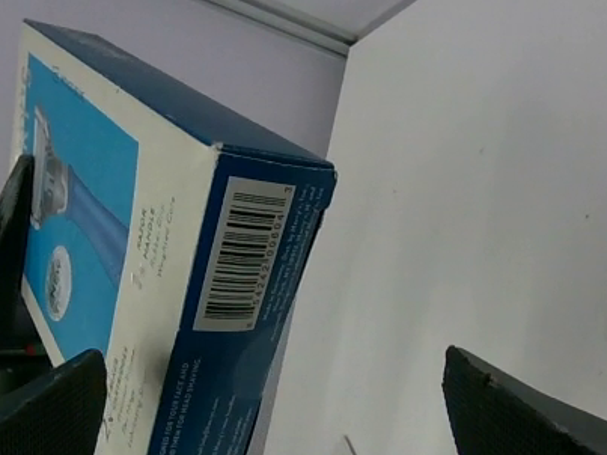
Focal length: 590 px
What is the forward (approach-axis) distance from the jaw tips to the box @ (x=178, y=213)? Use inches. -> 0.8
With a tolerance of 0.7 inches, is the gripper pointed at the box @ (x=178, y=213)? -> nope
